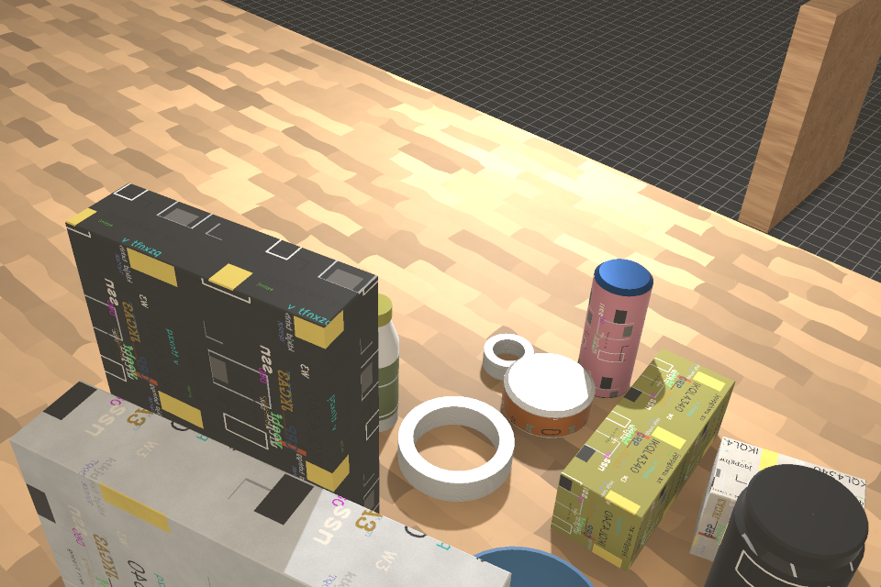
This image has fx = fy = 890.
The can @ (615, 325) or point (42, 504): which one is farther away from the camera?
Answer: can @ (615, 325)
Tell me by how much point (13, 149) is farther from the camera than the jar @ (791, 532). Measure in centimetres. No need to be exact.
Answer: 62
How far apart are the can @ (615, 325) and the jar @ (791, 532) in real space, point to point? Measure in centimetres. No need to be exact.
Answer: 27
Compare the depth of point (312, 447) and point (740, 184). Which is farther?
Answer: point (740, 184)
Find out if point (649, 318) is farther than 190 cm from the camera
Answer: no
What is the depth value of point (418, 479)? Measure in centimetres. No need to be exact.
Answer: 76
